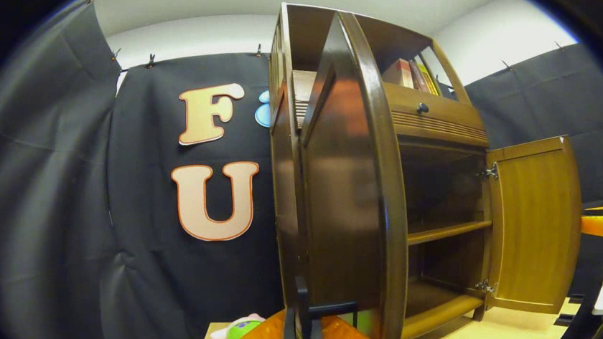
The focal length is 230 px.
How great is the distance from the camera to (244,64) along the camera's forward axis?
96.8 centimetres

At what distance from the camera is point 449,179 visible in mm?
671

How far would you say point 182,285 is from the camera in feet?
2.317

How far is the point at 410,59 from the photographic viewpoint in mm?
812

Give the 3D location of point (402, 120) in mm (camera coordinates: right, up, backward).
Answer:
(210, 125, -445)

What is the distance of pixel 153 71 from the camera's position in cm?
88.7

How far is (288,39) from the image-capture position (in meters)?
0.479

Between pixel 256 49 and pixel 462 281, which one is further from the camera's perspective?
pixel 256 49

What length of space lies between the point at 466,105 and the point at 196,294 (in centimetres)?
121.2

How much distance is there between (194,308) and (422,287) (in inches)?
35.76

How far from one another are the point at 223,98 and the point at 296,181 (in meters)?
0.708

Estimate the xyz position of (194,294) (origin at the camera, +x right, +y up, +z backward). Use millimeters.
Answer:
(-430, -546, -705)

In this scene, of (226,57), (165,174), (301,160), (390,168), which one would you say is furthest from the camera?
(226,57)

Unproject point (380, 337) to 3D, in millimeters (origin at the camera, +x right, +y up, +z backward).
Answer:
(48, -109, -94)

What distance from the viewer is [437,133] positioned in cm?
46.3

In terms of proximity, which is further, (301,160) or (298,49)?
(298,49)

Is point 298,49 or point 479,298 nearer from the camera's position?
point 479,298

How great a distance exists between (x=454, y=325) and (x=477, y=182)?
0.515 metres

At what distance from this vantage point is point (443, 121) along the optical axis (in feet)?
1.583

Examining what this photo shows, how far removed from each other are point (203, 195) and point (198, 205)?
46mm

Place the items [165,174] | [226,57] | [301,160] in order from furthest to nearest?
[226,57] → [165,174] → [301,160]

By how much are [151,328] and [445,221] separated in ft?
3.867

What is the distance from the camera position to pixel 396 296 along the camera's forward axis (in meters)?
0.103
